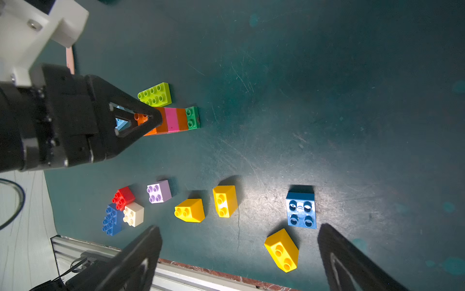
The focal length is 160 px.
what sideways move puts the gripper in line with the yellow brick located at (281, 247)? Right 2.1 inches
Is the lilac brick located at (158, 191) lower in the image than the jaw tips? No
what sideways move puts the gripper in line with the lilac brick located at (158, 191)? Left 5.3 inches
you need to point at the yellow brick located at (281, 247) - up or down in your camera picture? Down
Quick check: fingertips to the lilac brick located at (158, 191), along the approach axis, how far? 6.2 inches
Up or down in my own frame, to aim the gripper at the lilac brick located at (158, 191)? Down
